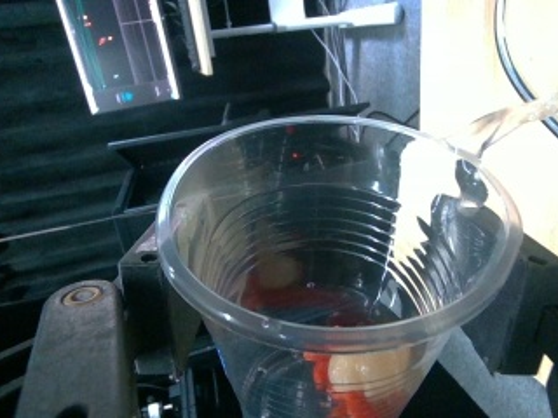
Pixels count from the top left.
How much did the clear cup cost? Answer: I can't tell the cup's price from a photo.
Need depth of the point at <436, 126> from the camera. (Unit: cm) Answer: about 39.3 cm
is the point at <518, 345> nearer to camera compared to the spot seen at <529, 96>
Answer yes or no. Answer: yes
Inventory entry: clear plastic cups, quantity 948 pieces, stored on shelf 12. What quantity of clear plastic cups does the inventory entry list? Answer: 948 pieces
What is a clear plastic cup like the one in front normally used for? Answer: Holding drinks
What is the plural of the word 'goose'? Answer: Geese
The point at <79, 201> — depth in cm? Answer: about 192.0 cm
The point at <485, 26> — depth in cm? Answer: about 30.6 cm
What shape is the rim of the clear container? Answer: The rim is round.
